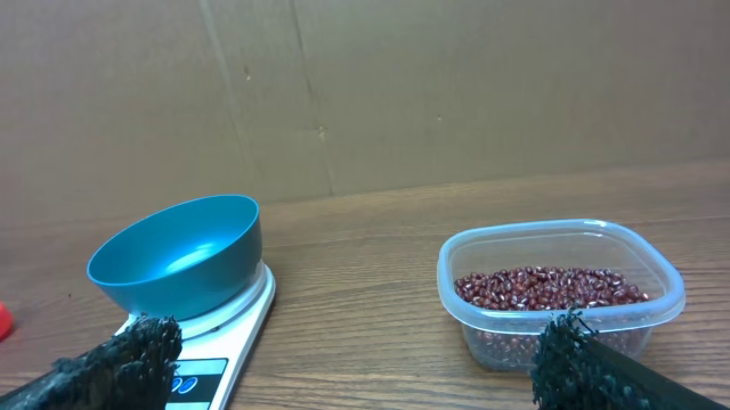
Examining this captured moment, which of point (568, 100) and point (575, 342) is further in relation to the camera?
point (568, 100)

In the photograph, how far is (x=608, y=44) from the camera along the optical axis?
1.637 feet

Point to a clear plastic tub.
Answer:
(560, 289)

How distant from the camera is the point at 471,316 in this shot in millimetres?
249

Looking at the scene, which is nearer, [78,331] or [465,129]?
[78,331]

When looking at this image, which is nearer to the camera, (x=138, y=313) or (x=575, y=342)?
(x=575, y=342)

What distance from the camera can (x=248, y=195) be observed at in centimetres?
68.0

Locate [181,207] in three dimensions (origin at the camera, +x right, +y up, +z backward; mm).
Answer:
(-216, -5, -444)

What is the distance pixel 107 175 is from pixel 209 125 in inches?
9.96

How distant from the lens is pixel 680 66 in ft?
1.64

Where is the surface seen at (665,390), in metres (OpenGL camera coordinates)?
(0.051, -0.032, -0.062)

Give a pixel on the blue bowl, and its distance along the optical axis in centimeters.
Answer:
(177, 255), 44.1 centimeters

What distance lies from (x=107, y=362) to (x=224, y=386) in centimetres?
26.3

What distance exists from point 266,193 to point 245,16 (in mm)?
289

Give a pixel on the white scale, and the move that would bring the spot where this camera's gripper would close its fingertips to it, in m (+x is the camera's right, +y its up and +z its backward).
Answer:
(234, 330), offset (-0.120, -0.085, -0.253)

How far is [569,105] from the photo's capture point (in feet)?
1.77

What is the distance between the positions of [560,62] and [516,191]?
0.628ft

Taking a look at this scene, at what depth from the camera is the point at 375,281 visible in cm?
41.3

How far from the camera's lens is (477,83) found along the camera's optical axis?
545mm

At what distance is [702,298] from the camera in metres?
0.31
